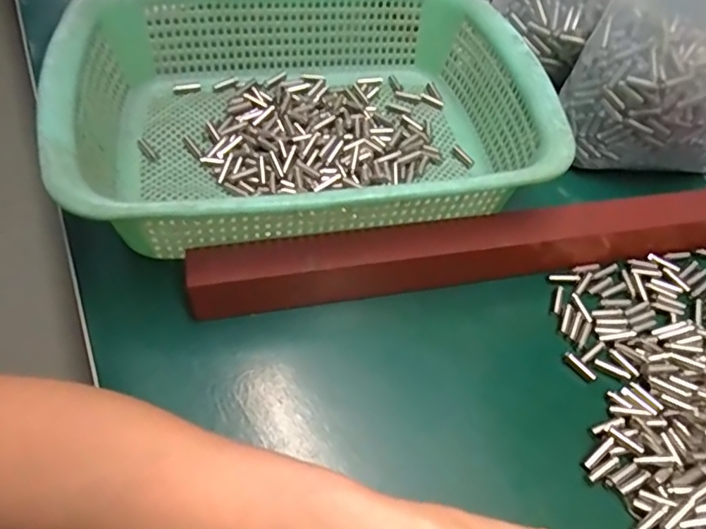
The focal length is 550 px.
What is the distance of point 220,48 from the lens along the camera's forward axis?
1.365 ft

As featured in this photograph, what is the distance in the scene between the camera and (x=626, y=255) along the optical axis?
377 mm

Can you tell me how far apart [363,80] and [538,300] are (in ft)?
0.719

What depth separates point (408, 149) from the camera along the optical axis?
0.400 m

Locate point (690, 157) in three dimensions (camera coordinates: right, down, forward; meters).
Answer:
(0.245, -0.078, 0.394)

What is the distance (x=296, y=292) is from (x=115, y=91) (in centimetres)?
18.8

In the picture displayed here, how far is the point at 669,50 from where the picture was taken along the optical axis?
13.99 inches

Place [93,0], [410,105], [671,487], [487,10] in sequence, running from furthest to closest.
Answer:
1. [410,105]
2. [487,10]
3. [93,0]
4. [671,487]

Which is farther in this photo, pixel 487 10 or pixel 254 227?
pixel 487 10

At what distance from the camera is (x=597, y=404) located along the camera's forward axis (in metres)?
0.314

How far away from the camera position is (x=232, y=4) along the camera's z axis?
1.289 feet

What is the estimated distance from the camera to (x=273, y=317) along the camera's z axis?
13.07 inches

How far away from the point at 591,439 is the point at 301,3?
34.9cm

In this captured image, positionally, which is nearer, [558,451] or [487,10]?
[558,451]

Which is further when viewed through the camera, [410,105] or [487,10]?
[410,105]

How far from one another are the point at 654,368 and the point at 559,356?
0.175 ft

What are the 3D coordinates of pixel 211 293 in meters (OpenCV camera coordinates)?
(-0.075, 0.015, 0.299)

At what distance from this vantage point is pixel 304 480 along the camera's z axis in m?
0.208

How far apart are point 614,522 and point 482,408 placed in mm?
84

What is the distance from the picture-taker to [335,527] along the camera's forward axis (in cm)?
19.4

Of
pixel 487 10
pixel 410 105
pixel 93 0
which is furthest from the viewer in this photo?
pixel 410 105

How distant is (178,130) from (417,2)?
20.4 cm

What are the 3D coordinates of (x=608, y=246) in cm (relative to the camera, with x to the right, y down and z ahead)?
(17.5, -1.3, 37.6)
